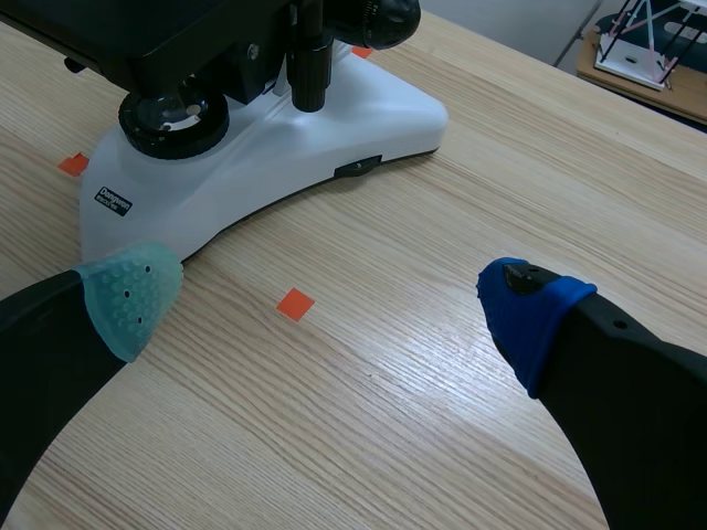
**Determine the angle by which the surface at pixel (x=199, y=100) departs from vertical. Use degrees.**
79°

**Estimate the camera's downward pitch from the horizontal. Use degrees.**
60°

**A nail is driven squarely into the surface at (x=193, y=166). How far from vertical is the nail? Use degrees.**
32°

